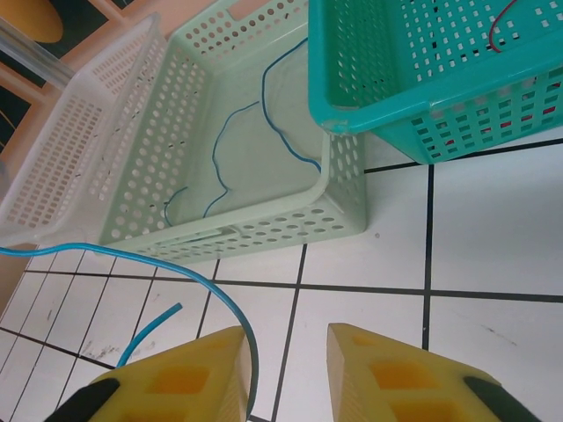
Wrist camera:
Up or down relative to the camera picture to get the arm pointing at the teal basket @ 407,70?
up
Given the gripper's current pointing direction, how far ahead of the fingertips is the teal basket @ 407,70 (cm)? Leave out the unit.
26.5
Q: lateral offset of the light green basket @ 280,204 from the end effector's fingertips. (Unit: cm) Leave out the unit. Count right as positive.
-0.3
In which lateral direction, left or right, does the teal basket @ 407,70 sit relative to the gripper?
right
Along the gripper's pointing direction, would the light green basket @ 280,204 lie beyond a 6 cm advance? Yes or no?
yes
